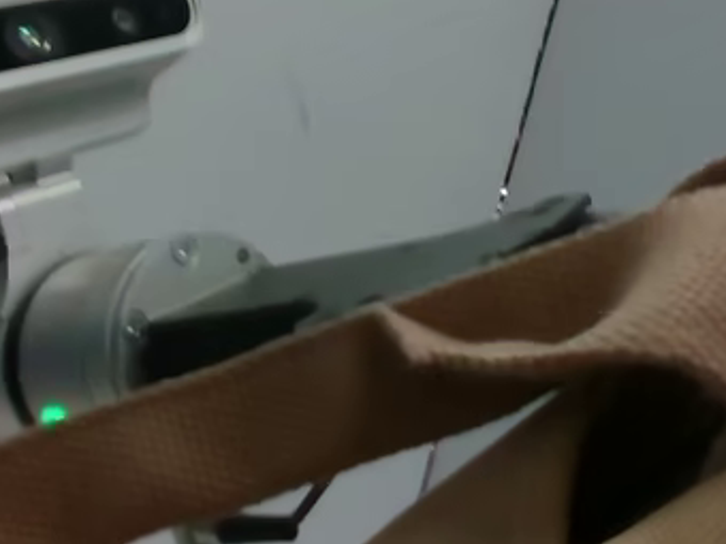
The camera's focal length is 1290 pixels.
camera range to the point at (13, 261) ... 31 cm
deeper object, the point at (500, 182) vs the point at (720, 103) ... the point at (500, 182)
closer to camera (the point at (9, 417) vs the point at (692, 131)) ... the point at (9, 417)
the point at (280, 99) distance from viewpoint ... 87 cm
the point at (603, 120) camera distance ... 88 cm
measured distance the point at (500, 182) to the point at (13, 261) ... 66 cm
3D dist the point at (280, 99) to the point at (692, 131) ... 27 cm
estimated 3D distance, the point at (9, 417) to the point at (603, 120) ... 64 cm
